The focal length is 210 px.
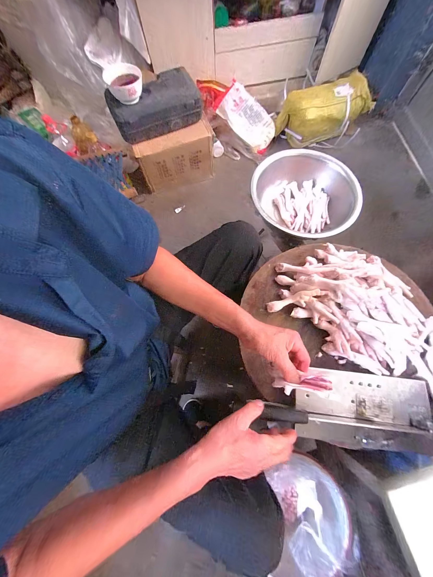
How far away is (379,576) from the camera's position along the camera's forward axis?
57.6 cm

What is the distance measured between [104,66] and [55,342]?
118.4 cm

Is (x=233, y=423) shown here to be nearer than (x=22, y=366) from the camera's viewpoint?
No

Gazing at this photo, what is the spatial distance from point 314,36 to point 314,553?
1806mm

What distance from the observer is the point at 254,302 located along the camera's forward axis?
1.758ft

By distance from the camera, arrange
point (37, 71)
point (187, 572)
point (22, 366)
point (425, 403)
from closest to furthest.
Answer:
point (22, 366)
point (425, 403)
point (187, 572)
point (37, 71)

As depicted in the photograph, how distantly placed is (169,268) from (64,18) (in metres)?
1.060

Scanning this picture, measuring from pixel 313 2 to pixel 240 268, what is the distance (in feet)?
4.103

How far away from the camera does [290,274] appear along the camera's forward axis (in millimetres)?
538

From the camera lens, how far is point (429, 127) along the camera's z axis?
1.032m

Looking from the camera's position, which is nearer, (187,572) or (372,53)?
(187,572)

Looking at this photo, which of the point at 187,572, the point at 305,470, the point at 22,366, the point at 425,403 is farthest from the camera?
the point at 187,572

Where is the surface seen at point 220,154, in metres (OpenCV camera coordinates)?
(0.021, -0.697, 1.080)

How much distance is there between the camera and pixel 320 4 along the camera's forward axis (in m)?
0.889

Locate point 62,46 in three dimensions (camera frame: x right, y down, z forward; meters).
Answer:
(-0.567, -0.890, 0.765)

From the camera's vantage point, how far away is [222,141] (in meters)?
1.093

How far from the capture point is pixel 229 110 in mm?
954

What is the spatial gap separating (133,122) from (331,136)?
952 millimetres

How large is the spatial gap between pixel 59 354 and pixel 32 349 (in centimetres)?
2.3

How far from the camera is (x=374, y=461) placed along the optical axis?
396 mm

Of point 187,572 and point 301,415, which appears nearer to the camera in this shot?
point 301,415

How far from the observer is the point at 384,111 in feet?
3.755

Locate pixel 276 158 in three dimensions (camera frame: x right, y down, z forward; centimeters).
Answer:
(19.3, -41.5, 66.6)
